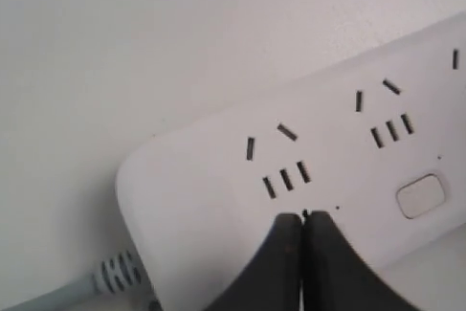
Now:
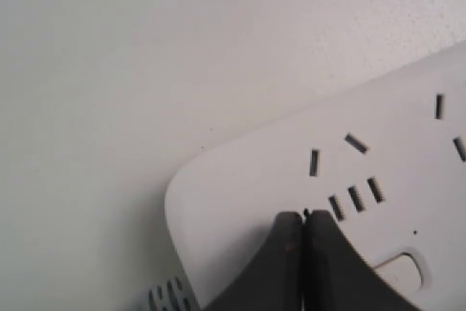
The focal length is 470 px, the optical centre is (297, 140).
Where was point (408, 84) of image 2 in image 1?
[333, 82]
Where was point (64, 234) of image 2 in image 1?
[24, 215]
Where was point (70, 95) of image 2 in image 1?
[30, 89]
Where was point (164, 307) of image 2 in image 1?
[115, 276]
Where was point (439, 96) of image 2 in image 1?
[359, 92]
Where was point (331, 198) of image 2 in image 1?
[265, 179]
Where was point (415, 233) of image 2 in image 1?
[338, 208]
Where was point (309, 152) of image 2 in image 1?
[246, 139]
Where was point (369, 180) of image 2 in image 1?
[298, 163]
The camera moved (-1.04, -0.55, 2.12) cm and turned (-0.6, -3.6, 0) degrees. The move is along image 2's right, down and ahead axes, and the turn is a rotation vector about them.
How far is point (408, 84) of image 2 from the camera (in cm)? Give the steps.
Same point in image 1: (333, 82)
Lens distortion: small
Corrected for the turn = (333, 82) rotated by (0.6, 3.6, 0) degrees = (363, 77)
Shift in x = 363 - 408 = -45 px
Pixels from centre = 363 - 297 = 66 px
Depth = (focal length · move right - pixels from centre · move ahead) / shift = (470 · (-1.04) - 66 · 2.12) / (-45) = (-488.8 - 139.92) / (-45) = -628.72 / (-45) = 14.0 cm
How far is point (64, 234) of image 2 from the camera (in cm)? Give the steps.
Same point in image 1: (24, 215)
Lens distortion: small
Corrected for the turn = (24, 215) rotated by (0.6, 3.6, 0) degrees = (63, 208)
Shift in y = 208 - 234 = -26 px
Pixels from centre = 208 - 140 = 68 px
Depth = (focal length · move down - pixels from centre · move ahead) / shift = (470 · (-0.55) - 68 · 2.12) / (-26) = (-258.5 - 144.16) / (-26) = -402.66 / (-26) = 15.5 cm
